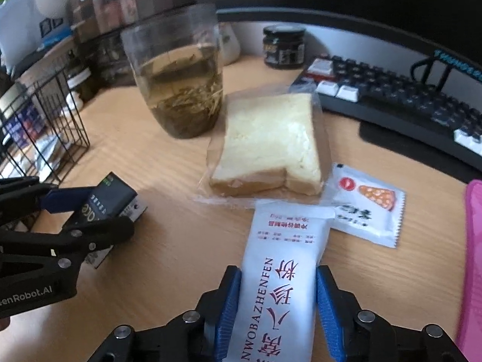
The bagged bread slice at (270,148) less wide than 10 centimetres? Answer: yep
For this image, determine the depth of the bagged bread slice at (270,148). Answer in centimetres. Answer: 17.3 centimetres
